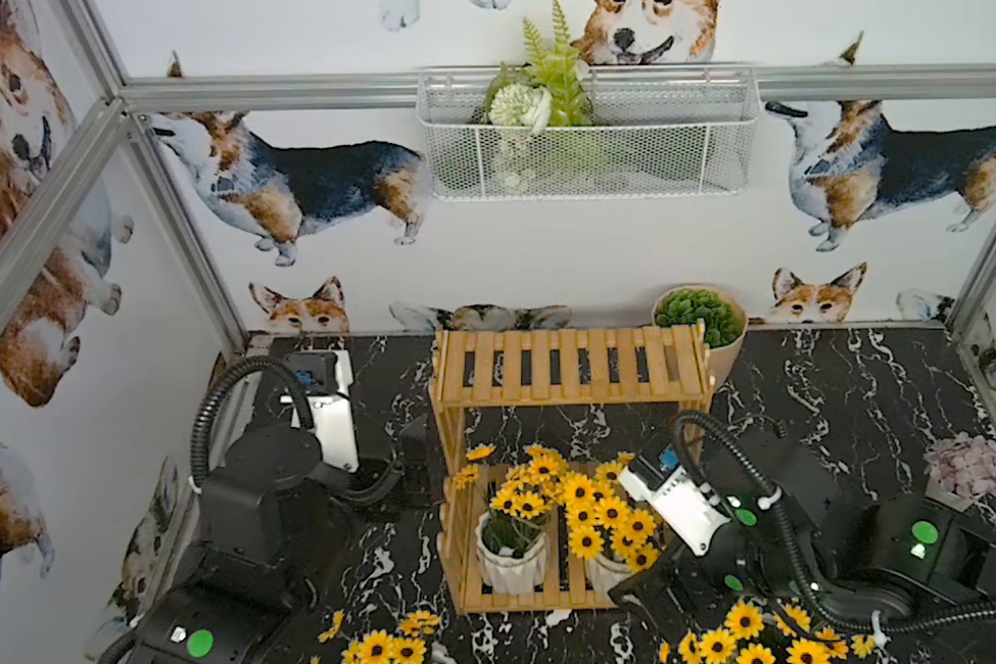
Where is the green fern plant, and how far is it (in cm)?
(544, 90), 83.3 cm
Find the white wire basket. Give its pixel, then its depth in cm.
(695, 137), 87.0 cm
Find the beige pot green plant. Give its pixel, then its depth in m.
(722, 318), 1.110 m
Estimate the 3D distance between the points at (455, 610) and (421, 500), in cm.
35.0
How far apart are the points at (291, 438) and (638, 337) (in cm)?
45.2
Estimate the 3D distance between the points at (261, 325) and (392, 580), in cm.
53.7
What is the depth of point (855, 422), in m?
1.13
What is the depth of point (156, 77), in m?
0.94
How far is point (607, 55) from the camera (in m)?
0.94
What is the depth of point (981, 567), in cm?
46.2
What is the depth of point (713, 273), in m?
1.21
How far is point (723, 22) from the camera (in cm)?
91.2
